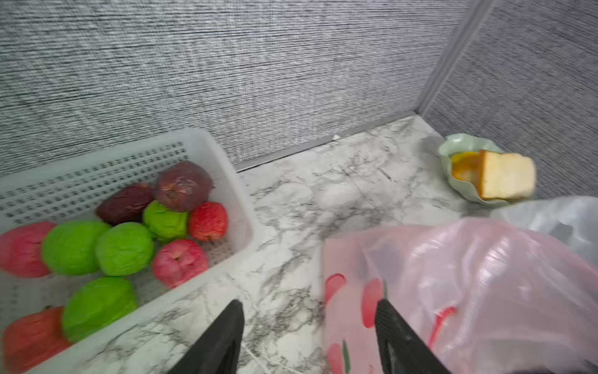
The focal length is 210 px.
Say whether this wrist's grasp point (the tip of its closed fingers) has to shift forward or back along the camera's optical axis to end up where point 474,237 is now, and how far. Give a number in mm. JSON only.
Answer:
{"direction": "forward", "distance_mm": 140}

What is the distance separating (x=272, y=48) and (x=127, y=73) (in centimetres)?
22.6

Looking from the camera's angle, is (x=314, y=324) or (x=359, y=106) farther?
(x=359, y=106)

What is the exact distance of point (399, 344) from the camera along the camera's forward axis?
0.069 m

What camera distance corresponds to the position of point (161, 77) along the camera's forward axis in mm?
322

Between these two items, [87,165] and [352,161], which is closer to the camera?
[87,165]

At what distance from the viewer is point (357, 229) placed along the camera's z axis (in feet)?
1.420

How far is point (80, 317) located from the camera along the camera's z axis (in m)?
0.242

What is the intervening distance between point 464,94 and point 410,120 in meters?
0.164

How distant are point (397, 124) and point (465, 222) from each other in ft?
1.582

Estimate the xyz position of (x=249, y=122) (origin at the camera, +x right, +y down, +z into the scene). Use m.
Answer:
(-0.122, -0.139, 0.458)

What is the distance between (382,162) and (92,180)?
58.9 centimetres

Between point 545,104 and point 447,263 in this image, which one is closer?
point 447,263

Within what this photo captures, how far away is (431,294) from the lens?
21.9 cm

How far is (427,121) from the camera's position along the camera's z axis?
76.6 centimetres

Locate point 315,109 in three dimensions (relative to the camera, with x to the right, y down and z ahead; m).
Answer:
(0.026, -0.190, 0.525)

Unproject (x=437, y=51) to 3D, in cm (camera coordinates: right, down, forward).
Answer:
(38.5, -38.0, 61.2)

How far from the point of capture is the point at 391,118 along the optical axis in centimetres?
66.3

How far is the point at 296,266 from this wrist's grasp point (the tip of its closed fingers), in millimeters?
295

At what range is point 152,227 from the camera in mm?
315

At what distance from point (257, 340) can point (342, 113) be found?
523 mm

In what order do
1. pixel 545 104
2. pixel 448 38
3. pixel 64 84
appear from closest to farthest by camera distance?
pixel 64 84 < pixel 545 104 < pixel 448 38

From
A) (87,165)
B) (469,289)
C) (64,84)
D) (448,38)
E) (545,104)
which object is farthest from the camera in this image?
(448,38)

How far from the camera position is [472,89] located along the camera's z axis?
0.623 meters

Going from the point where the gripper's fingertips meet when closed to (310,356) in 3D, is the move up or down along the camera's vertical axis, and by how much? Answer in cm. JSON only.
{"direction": "down", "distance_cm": 18.1}

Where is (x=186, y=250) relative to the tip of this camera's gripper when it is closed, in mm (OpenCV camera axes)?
(-170, 29, 202)

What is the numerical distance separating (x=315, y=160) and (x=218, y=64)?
10.85 inches
